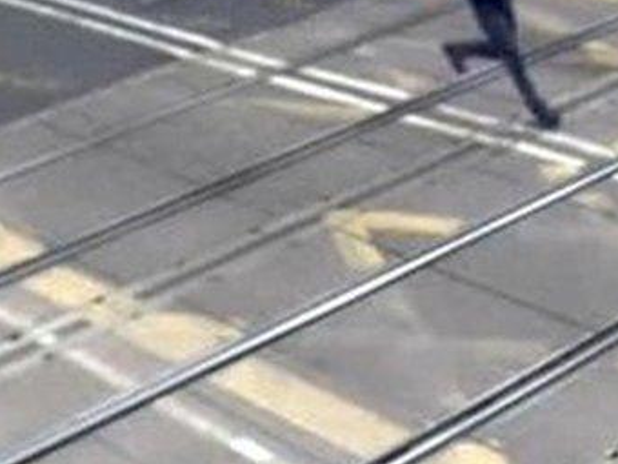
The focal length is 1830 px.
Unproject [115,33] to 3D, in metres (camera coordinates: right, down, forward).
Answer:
(-1.49, -1.54, 14.37)

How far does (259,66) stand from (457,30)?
1555mm

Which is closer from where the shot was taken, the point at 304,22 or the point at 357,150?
the point at 357,150

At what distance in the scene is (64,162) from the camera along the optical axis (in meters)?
11.8

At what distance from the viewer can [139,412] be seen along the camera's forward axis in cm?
853

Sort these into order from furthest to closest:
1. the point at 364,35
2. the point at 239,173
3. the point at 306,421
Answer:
the point at 364,35 > the point at 239,173 > the point at 306,421

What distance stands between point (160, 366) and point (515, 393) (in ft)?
5.85

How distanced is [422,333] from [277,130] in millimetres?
3147

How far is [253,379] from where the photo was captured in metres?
8.73

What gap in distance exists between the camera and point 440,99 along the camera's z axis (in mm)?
11985

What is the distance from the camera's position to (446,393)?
844 centimetres

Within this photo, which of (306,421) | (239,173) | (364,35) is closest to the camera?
(306,421)

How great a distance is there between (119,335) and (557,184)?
2812 mm

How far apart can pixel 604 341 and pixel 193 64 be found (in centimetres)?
552

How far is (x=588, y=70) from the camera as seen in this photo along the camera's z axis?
12405 millimetres

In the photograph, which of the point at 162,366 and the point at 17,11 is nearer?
the point at 162,366

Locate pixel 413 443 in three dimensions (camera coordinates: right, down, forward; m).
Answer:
(0.45, 0.92, 7.96)

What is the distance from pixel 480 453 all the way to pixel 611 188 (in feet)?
9.77

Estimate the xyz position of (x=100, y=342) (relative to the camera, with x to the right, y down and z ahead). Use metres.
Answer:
(-1.03, 0.55, 9.26)

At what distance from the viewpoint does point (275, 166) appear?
11.2 m

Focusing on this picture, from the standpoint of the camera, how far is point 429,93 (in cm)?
1213

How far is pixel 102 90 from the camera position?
43.0 ft
